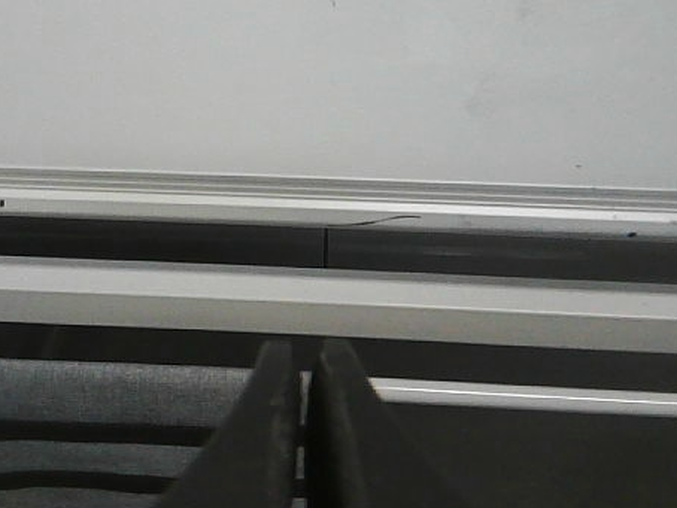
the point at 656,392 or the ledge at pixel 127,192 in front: The ledge at pixel 127,192.
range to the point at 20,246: 27.9 cm.
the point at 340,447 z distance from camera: 8.4 cm.
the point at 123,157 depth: 25.1 cm.
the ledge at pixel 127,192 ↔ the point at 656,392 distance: 23.6 cm.
